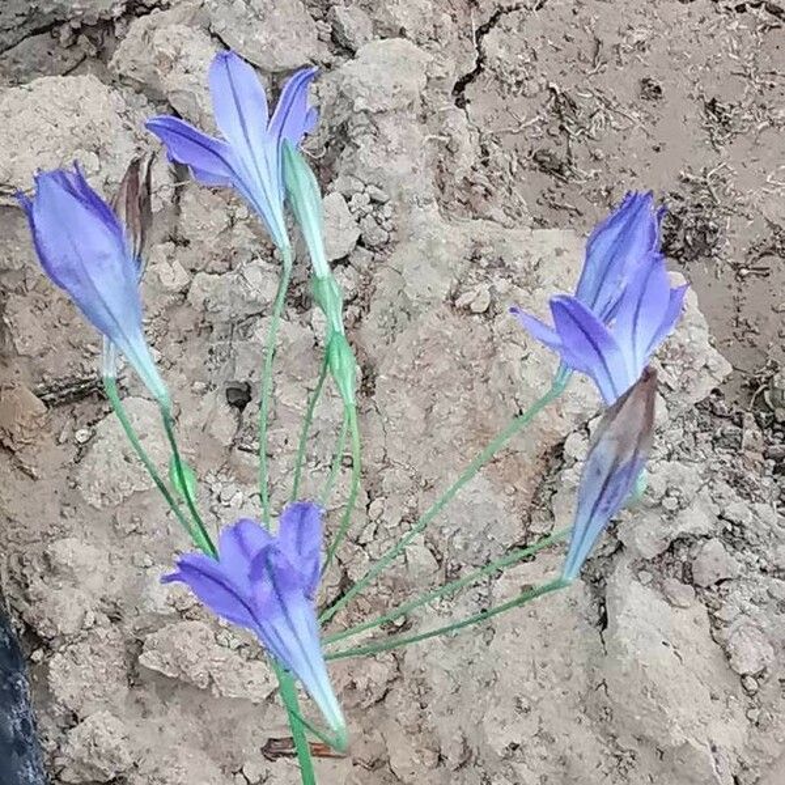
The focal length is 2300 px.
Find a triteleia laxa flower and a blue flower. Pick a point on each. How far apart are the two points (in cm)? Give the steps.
Triteleia laxa flower: at (271, 593), depth ≈ 33.5 cm
Blue flower: at (90, 263), depth ≈ 35.9 cm
Gap across the image ≈ 5.7 cm
Depth gap = 35.9 − 33.5 = 2.4 cm
Straight-line distance = √(gap across the image² + depth gap²) = √(5.7² + 2.4²) = 6.2 cm
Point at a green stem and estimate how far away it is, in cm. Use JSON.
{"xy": [267, 380], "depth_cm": 39.9}
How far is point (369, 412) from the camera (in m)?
0.465
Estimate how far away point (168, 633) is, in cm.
43.8
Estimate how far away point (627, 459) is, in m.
0.346
